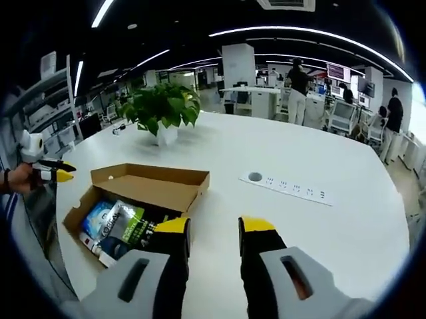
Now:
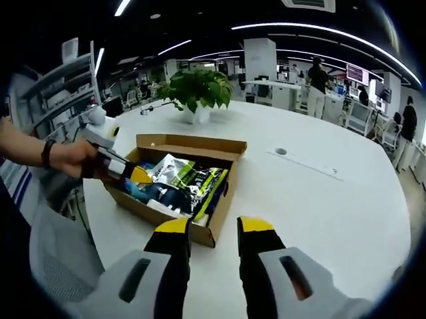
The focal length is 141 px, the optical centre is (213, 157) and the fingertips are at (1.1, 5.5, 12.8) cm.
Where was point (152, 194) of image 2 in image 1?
[107, 250]
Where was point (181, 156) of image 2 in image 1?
[131, 202]
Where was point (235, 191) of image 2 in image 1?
[195, 236]
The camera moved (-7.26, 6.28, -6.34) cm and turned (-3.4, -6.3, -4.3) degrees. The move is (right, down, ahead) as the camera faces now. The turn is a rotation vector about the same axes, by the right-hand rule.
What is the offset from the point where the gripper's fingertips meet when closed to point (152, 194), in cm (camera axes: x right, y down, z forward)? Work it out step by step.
In image 1: (107, 250)
Lens distortion: too large to triangulate
Depth by eye ≈ 25.6 cm
Right of the camera ≈ -12.4 cm
Down from the camera ≈ 7.5 cm
From the fingertips = (right, down, depth) - fingertips = (-12.4, 7.5, 25.6) - (1.1, 5.5, 12.8) = (-13.5, 2.0, 12.8) cm
Between the fingers? no
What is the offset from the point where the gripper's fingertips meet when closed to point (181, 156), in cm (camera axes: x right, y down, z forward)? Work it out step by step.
In image 1: (131, 202)
Lens distortion: too large to triangulate
Depth by eye ≈ 32.4 cm
Right of the camera ≈ -7.6 cm
Down from the camera ≈ -0.2 cm
From the fingertips = (right, down, depth) - fingertips = (-7.6, -0.2, 32.4) - (1.1, 5.5, 12.8) = (-8.7, -5.7, 19.6) cm
Between the fingers? no
